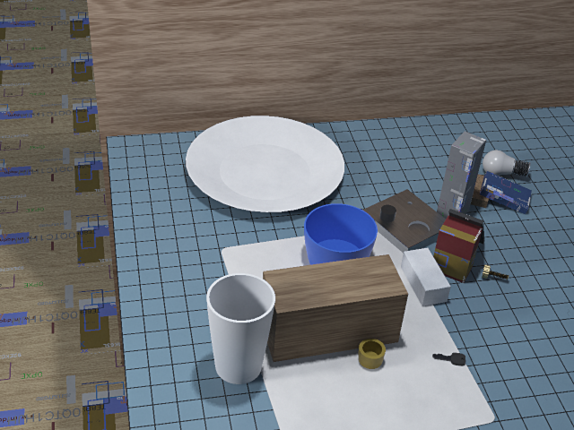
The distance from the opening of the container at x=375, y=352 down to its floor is 2cm.
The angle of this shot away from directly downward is 50 deg.
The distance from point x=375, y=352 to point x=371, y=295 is 9cm.
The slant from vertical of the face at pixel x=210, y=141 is 65 deg.
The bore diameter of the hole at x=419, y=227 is 3cm.
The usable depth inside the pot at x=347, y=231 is 6cm.
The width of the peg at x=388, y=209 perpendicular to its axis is 2cm.
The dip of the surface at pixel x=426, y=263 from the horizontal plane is 0 deg.
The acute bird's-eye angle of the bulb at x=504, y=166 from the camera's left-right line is 14 deg.
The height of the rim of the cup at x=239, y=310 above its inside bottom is 12cm.
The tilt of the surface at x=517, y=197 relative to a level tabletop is 13 deg.
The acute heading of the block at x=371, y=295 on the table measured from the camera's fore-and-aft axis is 73 deg.
